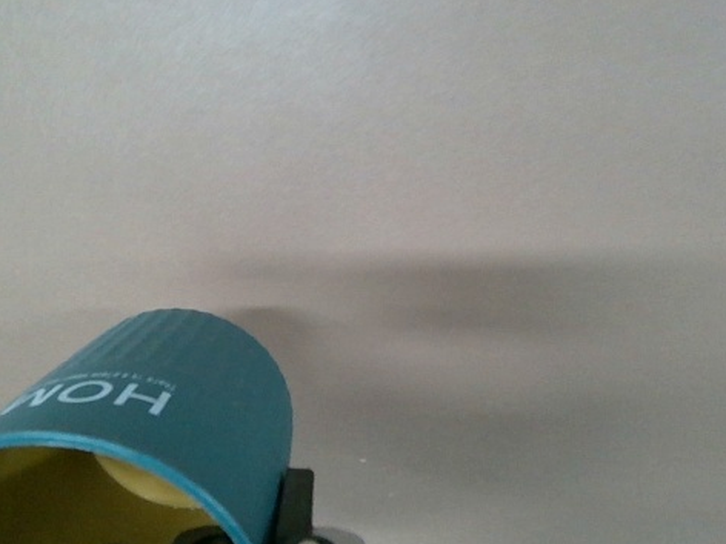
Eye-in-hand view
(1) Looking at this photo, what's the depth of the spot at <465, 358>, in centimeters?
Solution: About 25.6 centimeters from the camera.
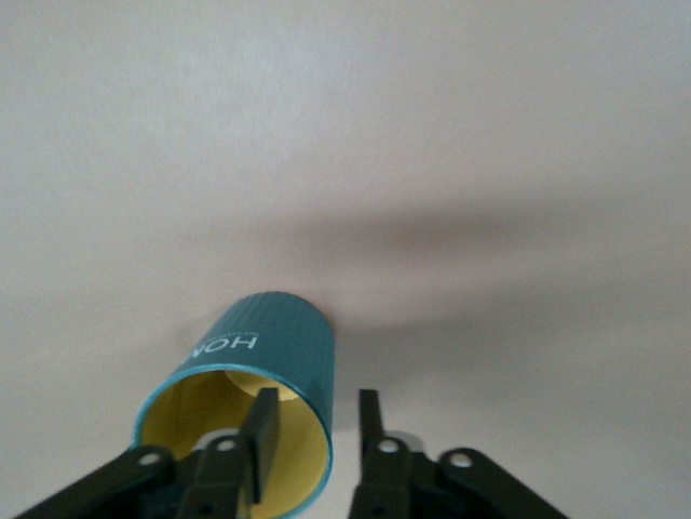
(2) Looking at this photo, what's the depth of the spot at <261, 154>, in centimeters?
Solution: About 23.2 centimeters from the camera.
